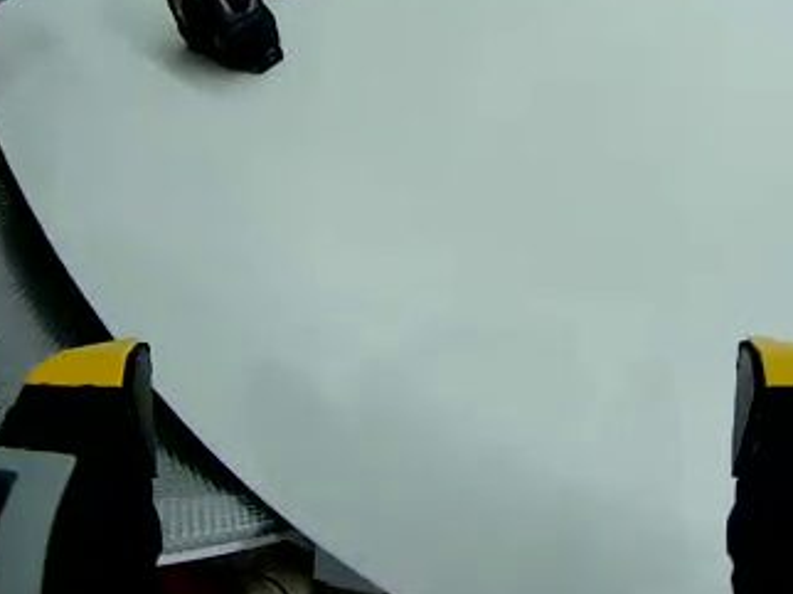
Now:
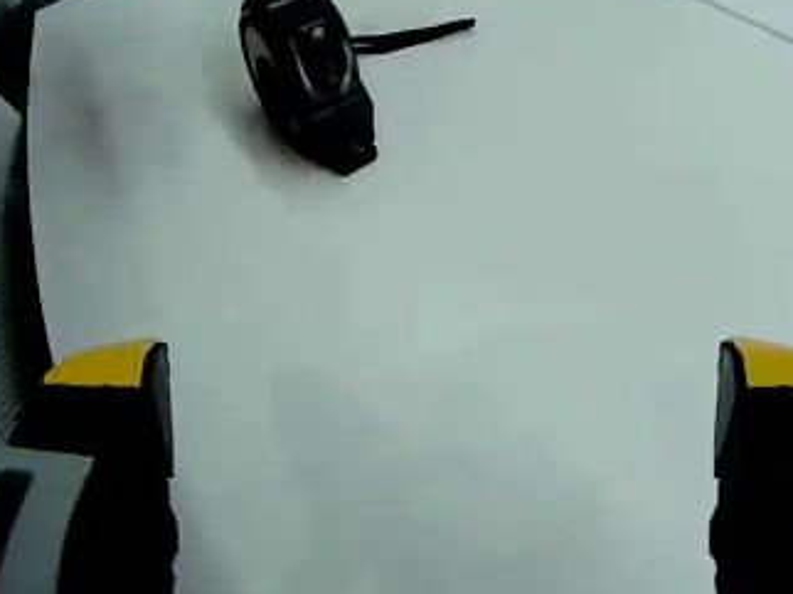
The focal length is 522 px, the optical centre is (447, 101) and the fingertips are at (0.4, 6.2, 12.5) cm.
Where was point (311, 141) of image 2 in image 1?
[231, 51]
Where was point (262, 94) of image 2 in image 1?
[185, 30]
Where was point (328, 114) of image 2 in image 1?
[241, 28]
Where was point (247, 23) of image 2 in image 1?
out of view
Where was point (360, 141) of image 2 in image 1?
[270, 45]
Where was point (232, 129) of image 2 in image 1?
[161, 61]
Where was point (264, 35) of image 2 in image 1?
out of view
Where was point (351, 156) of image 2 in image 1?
[264, 57]
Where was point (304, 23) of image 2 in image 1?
out of view
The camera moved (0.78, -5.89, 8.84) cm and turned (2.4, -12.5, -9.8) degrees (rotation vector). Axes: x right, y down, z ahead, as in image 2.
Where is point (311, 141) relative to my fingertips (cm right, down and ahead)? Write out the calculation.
Match in image 1: (231, 51)
Lens distortion: too large to triangulate
Depth by eye: about 26.9 cm
Right of the camera: about -7.2 cm
Down from the camera: about 2.1 cm
From the fingertips = (right, down, depth) - fingertips = (-7.2, 2.1, 26.9) - (0.4, 6.2, 12.5) = (-7.6, -4.1, 14.4) cm
Between the fingers? no
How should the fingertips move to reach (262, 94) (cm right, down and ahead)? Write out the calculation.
Match in image 1: (185, 30)
Lens distortion: too large to triangulate
Depth by eye: about 30.1 cm
Right of the camera: about -11.2 cm
Down from the camera: about -0.4 cm
From the fingertips = (right, down, depth) - fingertips = (-11.2, -0.4, 30.1) - (0.4, 6.2, 12.5) = (-11.6, -6.6, 17.6) cm
Between the fingers? no
